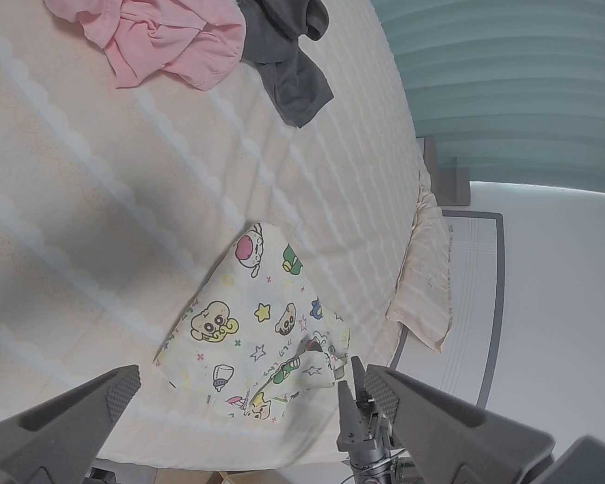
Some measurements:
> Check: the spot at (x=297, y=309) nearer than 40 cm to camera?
yes
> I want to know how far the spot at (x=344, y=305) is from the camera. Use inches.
21
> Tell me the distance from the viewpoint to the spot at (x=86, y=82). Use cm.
13
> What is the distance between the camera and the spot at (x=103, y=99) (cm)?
14
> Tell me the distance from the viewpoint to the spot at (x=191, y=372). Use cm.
19
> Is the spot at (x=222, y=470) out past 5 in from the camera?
yes
